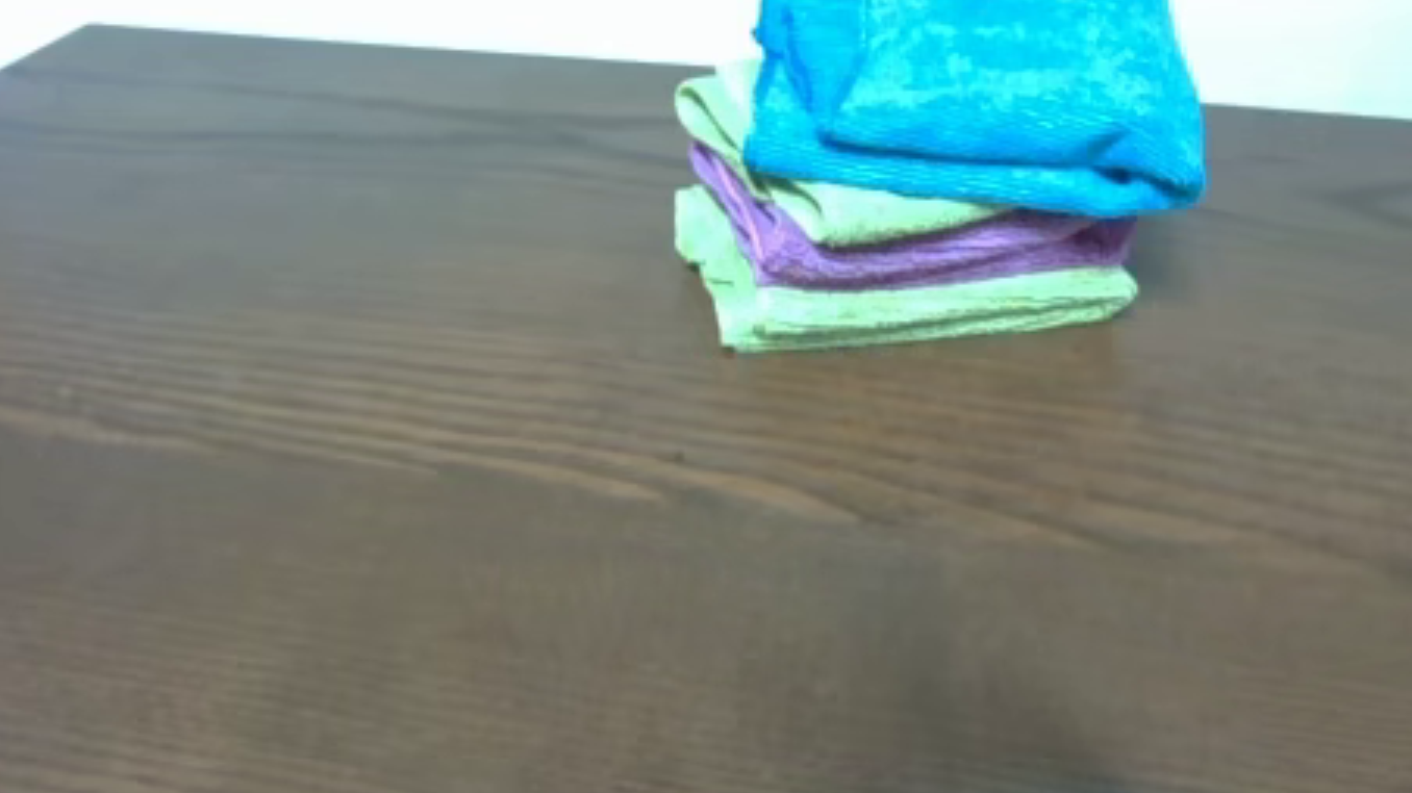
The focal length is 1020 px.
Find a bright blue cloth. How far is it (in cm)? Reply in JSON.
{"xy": [966, 82], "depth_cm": 32.7}
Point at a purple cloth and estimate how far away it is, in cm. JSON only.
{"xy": [1019, 241], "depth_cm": 36.0}
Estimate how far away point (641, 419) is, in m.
0.349
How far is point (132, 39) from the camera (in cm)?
59.1
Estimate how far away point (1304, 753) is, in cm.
26.0
